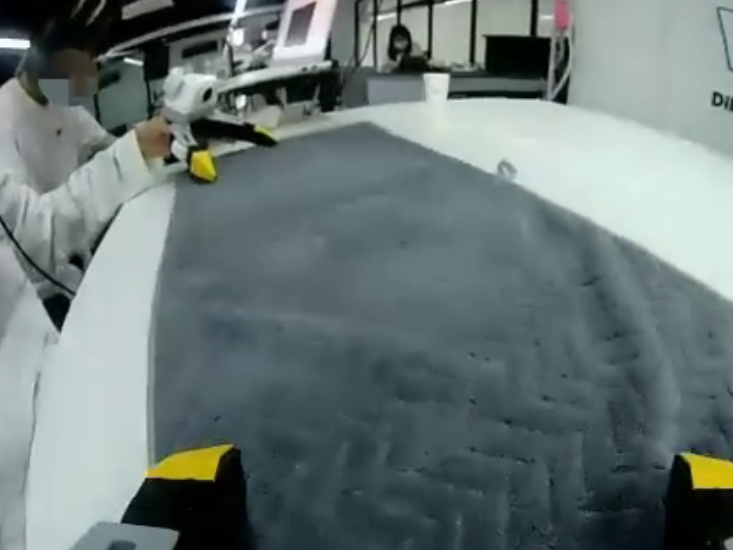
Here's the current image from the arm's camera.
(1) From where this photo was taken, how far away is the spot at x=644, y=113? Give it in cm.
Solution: around 190.3 cm
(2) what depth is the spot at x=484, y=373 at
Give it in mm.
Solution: around 149 mm
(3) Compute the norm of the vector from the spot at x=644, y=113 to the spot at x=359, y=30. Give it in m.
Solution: around 5.920 m
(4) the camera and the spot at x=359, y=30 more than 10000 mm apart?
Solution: no
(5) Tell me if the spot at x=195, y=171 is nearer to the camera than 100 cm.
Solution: yes
